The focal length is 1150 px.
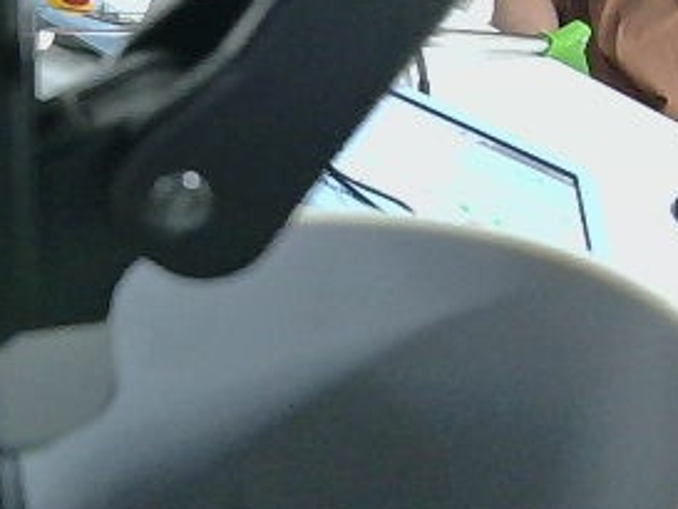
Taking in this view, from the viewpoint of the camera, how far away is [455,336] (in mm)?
148

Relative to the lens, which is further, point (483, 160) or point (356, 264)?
point (483, 160)

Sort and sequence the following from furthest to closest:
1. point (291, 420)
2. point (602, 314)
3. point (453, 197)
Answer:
point (453, 197) > point (291, 420) > point (602, 314)

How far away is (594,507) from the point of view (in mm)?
139

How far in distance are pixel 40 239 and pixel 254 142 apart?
1.9 cm

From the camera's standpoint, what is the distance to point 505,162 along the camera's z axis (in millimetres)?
943

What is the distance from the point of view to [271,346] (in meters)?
0.152

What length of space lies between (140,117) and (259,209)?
0.45 inches

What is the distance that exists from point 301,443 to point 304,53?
83mm

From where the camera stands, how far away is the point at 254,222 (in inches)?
3.45

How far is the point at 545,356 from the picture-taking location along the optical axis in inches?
5.60

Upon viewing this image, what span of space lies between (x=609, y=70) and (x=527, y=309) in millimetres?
1443

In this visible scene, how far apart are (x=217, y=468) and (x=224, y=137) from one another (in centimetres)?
8.1

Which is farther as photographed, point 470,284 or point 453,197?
point 453,197

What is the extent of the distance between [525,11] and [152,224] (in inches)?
58.38

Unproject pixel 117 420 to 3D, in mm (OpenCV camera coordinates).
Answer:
(-28, 21, 148)

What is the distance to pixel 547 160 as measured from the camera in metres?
0.973

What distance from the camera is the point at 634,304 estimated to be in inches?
5.20

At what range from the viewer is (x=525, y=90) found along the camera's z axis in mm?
1147

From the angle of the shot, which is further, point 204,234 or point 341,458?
point 341,458

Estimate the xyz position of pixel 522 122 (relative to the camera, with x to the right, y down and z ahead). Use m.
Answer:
(0.171, -0.124, 1.089)

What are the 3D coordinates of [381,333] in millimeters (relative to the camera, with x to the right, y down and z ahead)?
(5, 10, 151)

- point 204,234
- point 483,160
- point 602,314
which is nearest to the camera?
point 204,234
